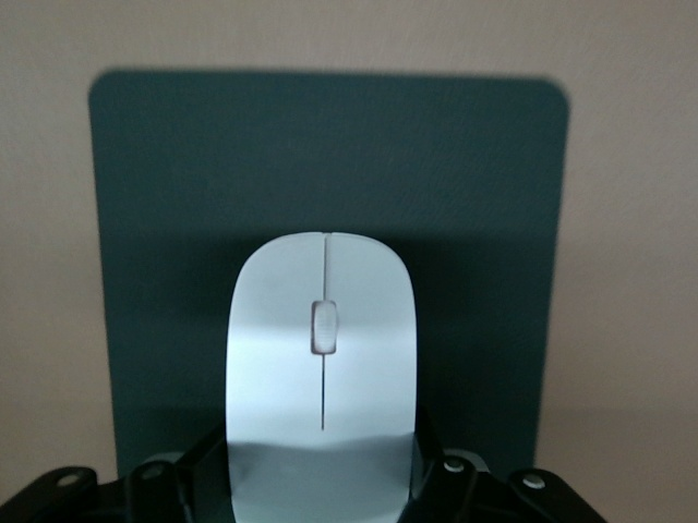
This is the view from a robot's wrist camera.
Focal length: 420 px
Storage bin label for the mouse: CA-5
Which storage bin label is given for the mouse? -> The mouse's storage bin label is CA-5.
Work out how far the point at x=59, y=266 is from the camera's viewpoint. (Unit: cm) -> 15.1 cm.
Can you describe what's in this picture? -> A white computer mouse sits between black gripper parts over a dark green pad on a plain beige surface.
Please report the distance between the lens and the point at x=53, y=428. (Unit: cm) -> 16.1 cm.
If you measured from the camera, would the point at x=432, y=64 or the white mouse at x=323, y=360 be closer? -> The white mouse at x=323, y=360.
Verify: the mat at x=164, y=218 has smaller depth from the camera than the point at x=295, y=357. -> No.
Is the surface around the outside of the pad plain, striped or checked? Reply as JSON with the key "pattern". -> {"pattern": "plain"}
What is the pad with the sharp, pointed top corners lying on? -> Its top corners are rounded; it's on a beige surface.
